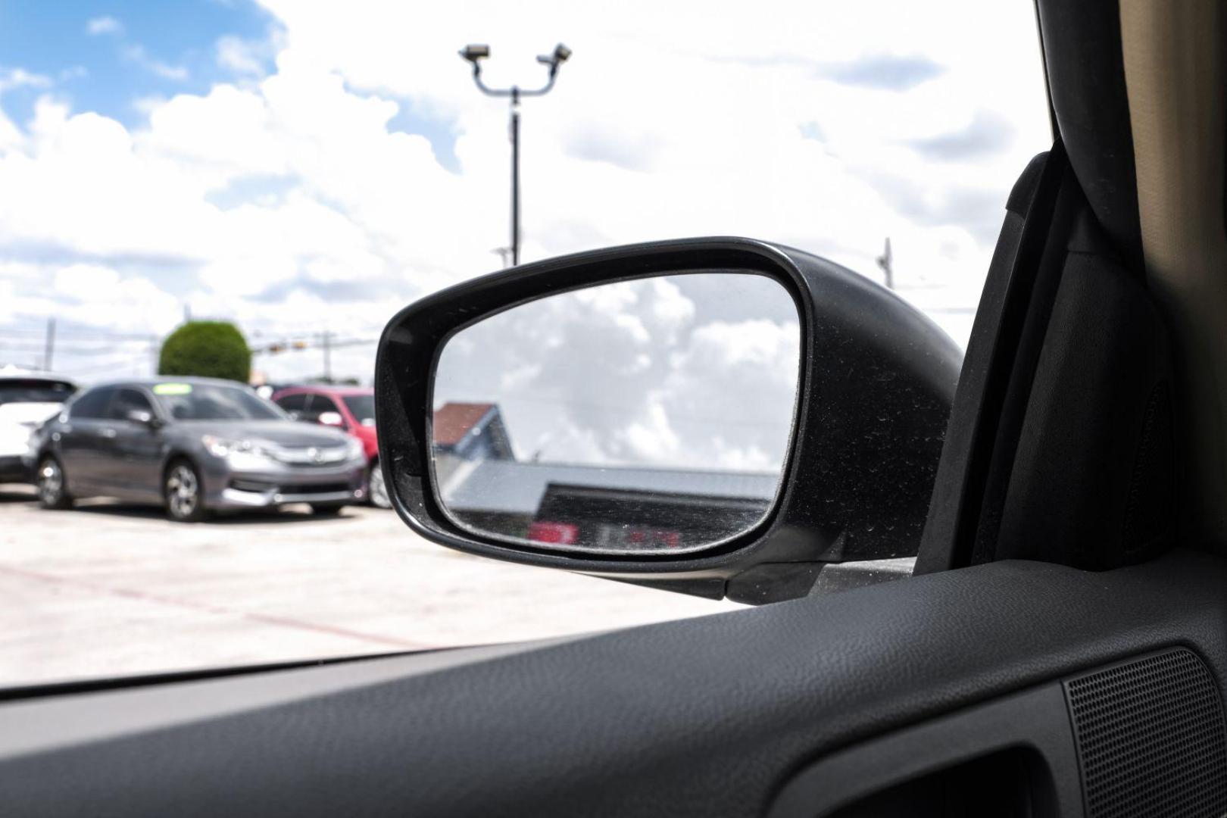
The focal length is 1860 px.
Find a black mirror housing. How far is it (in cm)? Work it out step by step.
Location: (827, 454)
Opposite edges: (376, 390), (945, 429)
Apparent size = √((945 − 376)² + (429 − 390)²) = 570 px
Physical size ≈ 25.0 cm
Depth = focal length × physical size / apparent size = 1860 × 25.0 / 570 = 81.6 cm
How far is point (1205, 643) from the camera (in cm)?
76.5
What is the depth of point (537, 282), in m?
0.954
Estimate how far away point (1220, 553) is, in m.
0.830
